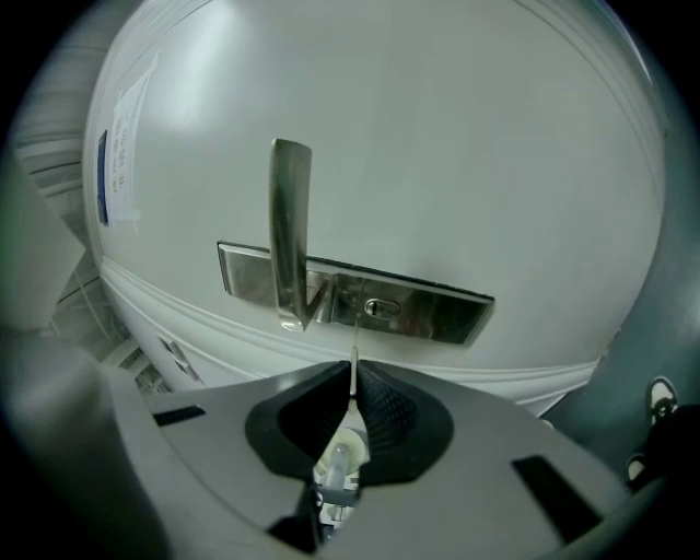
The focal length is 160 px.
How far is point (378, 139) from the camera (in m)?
0.11
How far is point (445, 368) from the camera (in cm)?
21.3
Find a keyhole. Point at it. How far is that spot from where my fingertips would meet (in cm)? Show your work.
Where the fingertips would meet: at (341, 356), depth ≈ 10.7 cm
Keyhole: at (381, 308), depth ≈ 16.6 cm
Ahead = object depth - fingertip depth = 16.6 - 10.7 = 5.9 cm
Right of the fingertips ≈ 3.7 cm
Down from the fingertips ≈ -2.2 cm
Straight-line distance = sqrt(ahead^2 + right^2 + down^2) = sqrt(5.9^2 + 3.7^2 + (-2.2)^2) = 7.3 cm
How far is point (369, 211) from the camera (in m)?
0.14
